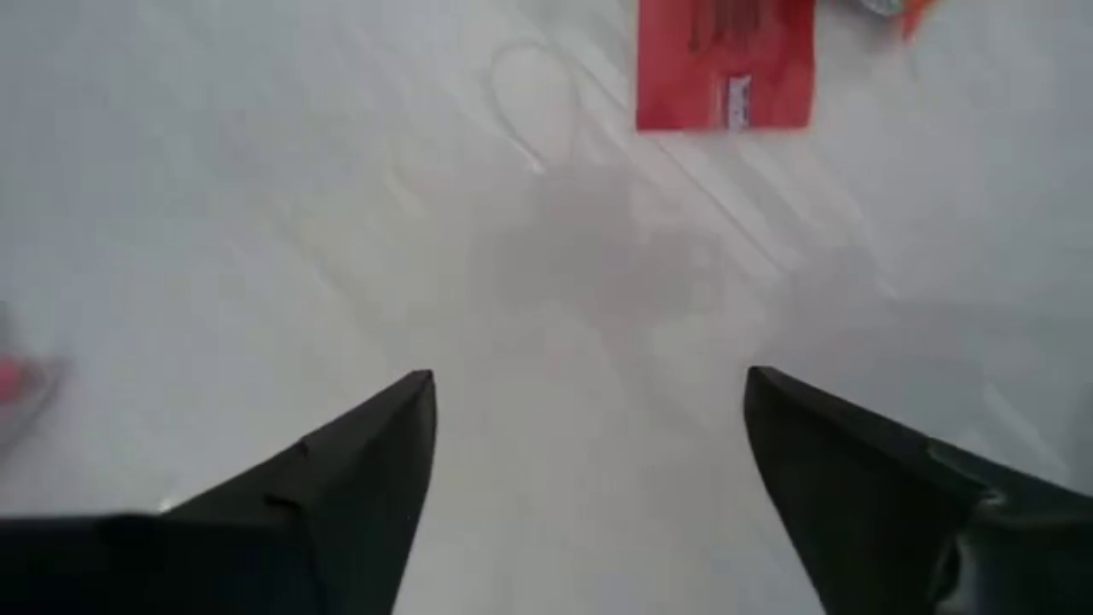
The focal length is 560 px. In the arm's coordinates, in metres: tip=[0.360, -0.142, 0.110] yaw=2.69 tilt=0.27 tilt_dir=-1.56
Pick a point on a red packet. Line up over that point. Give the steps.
Red packet: pixel (726, 62)
Spot straight below the gripper: (605, 321)
Error right in the picture ≈ 0.042 m
Error up in the picture ≈ 0.095 m
Picture right, in the arm's axes = (cos(yaw), sin(yaw)) = (cos(2.69), sin(2.69)) = (-0.900, 0.436)
Picture up, in the arm's axes = (-sin(yaw), cos(yaw)) = (-0.436, -0.900)
Move = error right × picture right + error up × picture up = 0.042 × (-0.900, 0.436) + 0.095 × (-0.436, -0.900) = (-0.079, -0.067) m
Target = tip + move = (0.360, -0.142) + (-0.079, -0.067) = (0.281, -0.209) m
Distance to move = √((-0.079)² + (-0.067)²) = 0.104 m
Already lined up (within 0.02 m)? 0.104 ≥ 0.02, so no
